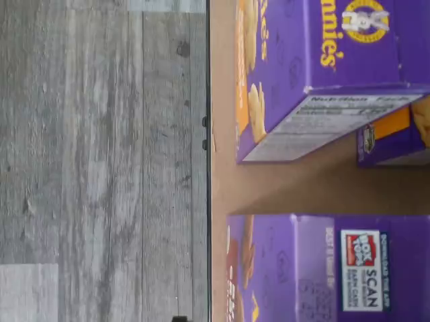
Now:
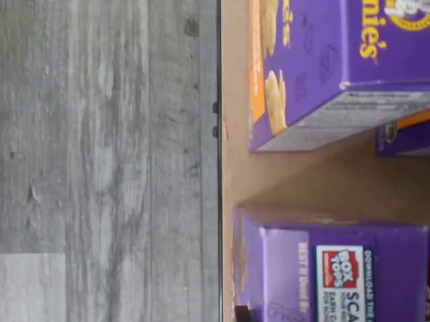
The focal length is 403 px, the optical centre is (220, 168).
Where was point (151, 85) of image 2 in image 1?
[144, 102]
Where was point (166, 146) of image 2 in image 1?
[158, 160]
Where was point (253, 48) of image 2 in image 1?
[238, 66]
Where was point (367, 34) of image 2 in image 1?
[327, 46]
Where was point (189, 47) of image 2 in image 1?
[180, 67]
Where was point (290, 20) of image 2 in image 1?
[267, 37]
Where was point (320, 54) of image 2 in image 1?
[289, 64]
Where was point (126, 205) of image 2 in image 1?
[119, 216]
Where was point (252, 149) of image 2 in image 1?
[239, 160]
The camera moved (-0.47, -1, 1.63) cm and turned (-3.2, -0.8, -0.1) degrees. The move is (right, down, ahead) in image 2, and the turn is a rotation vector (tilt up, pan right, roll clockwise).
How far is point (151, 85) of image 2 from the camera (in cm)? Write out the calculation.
Match in image 1: (144, 102)
Lens distortion: small
Without the rotation = (144, 102) rotated by (3.2, 0.8, 0.1) degrees = (149, 79)
Disparity in y = 79 - 85 = -6 px, too small to triangulate
Depth ≈ 38.4 cm
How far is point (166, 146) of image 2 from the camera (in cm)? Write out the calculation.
Match in image 1: (158, 160)
Lens distortion: small
Without the rotation = (158, 160) rotated by (3.2, 0.8, 0.1) degrees = (164, 137)
Disparity in y = 137 - 146 = -9 px, too small to triangulate
Depth ≈ 38.2 cm
